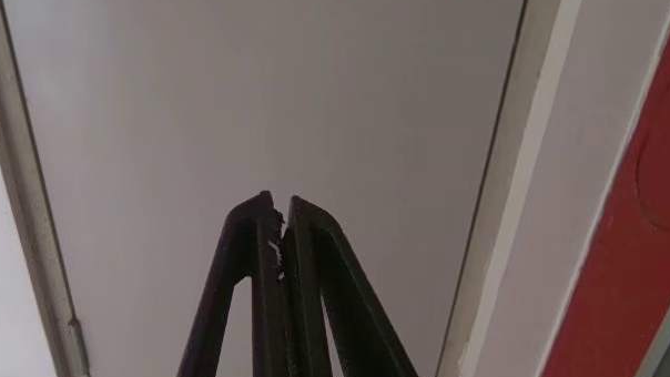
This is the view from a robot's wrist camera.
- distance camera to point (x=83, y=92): 737 mm
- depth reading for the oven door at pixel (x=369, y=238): Oven door not visible
